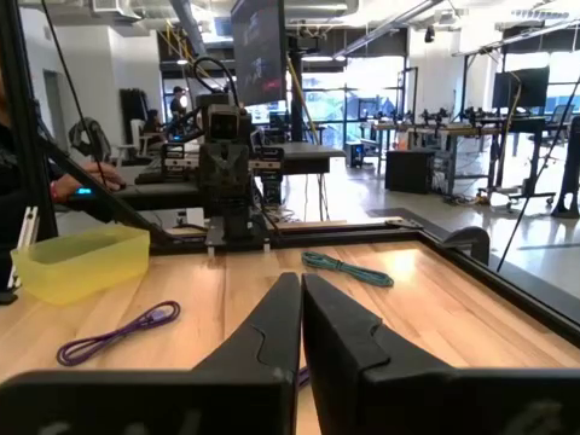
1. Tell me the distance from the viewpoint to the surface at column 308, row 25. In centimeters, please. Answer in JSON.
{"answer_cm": 546}
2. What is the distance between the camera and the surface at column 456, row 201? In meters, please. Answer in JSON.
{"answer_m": 4.91}
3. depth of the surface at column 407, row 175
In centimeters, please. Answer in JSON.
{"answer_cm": 535}
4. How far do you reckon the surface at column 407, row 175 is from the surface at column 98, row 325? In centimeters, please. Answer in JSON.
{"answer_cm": 524}
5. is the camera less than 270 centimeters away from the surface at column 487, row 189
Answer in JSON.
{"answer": false}
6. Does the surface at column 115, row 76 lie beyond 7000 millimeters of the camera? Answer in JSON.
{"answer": false}
